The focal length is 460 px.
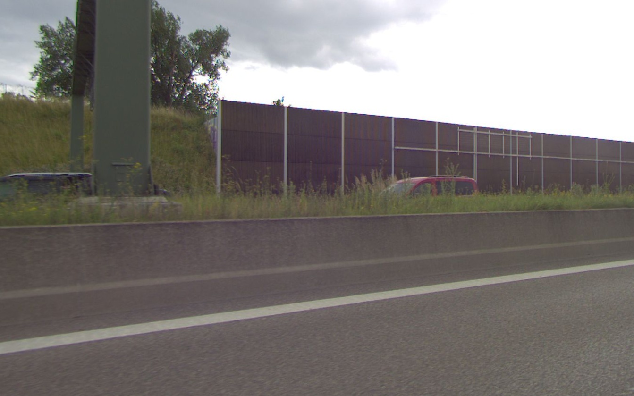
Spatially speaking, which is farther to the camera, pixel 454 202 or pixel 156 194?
pixel 454 202

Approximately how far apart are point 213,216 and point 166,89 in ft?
236

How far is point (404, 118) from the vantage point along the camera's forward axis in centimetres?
3979

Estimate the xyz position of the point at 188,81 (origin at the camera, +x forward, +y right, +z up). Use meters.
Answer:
(70.46, -19.50, 16.97)

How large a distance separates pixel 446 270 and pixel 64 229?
523cm

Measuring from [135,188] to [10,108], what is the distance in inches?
1396

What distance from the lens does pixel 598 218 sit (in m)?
9.62

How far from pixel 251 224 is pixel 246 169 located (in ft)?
90.1

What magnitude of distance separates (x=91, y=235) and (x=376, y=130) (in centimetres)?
3470

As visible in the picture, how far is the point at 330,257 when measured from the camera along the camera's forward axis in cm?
642

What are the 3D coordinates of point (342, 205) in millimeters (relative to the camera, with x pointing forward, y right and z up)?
(7266, 412, -113)

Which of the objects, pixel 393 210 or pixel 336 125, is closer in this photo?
pixel 393 210

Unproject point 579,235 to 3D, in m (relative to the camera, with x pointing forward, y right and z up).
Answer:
(9.21, 5.24, -0.72)

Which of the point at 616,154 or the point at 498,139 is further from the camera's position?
the point at 616,154

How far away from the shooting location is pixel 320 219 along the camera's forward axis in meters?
6.40

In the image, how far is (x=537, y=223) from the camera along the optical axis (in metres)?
8.64

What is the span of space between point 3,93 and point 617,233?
42.0 metres

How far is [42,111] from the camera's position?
3596 cm

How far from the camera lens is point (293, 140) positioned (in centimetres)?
3481

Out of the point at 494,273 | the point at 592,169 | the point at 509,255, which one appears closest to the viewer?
the point at 494,273

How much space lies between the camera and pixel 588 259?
835cm

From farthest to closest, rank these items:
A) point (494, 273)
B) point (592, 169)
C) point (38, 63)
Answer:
point (38, 63) → point (592, 169) → point (494, 273)

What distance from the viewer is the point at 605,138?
5483cm
